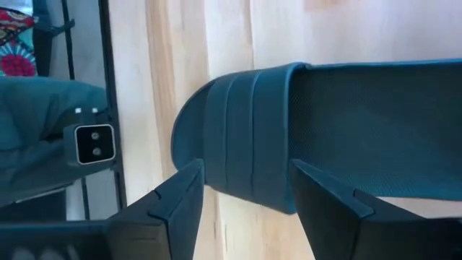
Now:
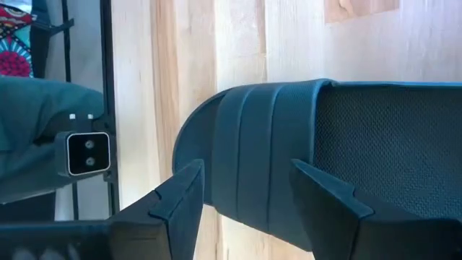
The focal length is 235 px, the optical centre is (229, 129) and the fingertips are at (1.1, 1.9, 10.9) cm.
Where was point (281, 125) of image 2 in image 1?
[261, 108]
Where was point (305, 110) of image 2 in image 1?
[280, 94]
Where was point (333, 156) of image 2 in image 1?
[306, 132]
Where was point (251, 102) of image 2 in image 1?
[235, 90]
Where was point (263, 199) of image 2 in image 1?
[248, 174]
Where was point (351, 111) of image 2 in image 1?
[324, 88]
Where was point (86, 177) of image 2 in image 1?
[93, 172]
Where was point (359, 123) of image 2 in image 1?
[332, 99]
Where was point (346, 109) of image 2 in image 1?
[321, 87]
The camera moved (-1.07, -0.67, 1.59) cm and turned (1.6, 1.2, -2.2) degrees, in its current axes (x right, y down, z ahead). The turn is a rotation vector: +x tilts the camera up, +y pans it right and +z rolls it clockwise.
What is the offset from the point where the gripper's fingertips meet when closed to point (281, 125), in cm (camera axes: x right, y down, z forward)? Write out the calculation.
Same point in image 1: (261, 108)
Lens distortion: small
With the camera's turn undone = (261, 108) rotated by (-1.6, -1.2, 2.2) degrees = (257, 116)
Shift in x = 257 - 281 = -24 px
Pixels from centre = 257 - 229 = 28 px
Depth = (focal length × move right - pixels from centre × move ahead) / shift = (235 × (-1.07) - 28 × 1.59) / (-24) = (-251.45 - 44.52) / (-24) = -295.97 / (-24) = 12.3 cm
Right of the camera = (x - centre x) × depth / focal length = (281 - 229) × 12.3 / 235 = 2.7 cm
Down from the camera = (y - centre y) × depth / focal length = (125 - 129) × 12.3 / 235 = -0.2 cm
From the fingertips = (right, down, depth) - fingertips = (2.7, -0.2, 12.3) - (1.1, 1.9, 10.9) = (1.6, -2.1, 1.4) cm
Between the fingers? no
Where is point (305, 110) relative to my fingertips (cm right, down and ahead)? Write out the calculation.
Same point in image 1: (280, 94)
Lens distortion: small
With the camera's turn undone = (280, 94) rotated by (-1.6, -1.2, 2.2) degrees = (276, 103)
Shift in x = 276 - 305 = -29 px
Pixels from centre = 276 - 229 = 47 px
Depth = (focal length × move right - pixels from centre × move ahead) / shift = (235 × (-1.07) - 47 × 1.59) / (-29) = (-251.45 - 74.73) / (-29) = -326.18 / (-29) = 11.2 cm
Right of the camera = (x - centre x) × depth / focal length = (305 - 229) × 11.2 / 235 = 3.6 cm
Down from the camera = (y - centre y) × depth / focal length = (110 - 129) × 11.2 / 235 = -0.9 cm
From the fingertips = (right, down, depth) - fingertips = (3.6, -0.9, 11.2) - (1.1, 1.9, 10.9) = (2.5, -2.8, 0.3) cm
Between the fingers? no
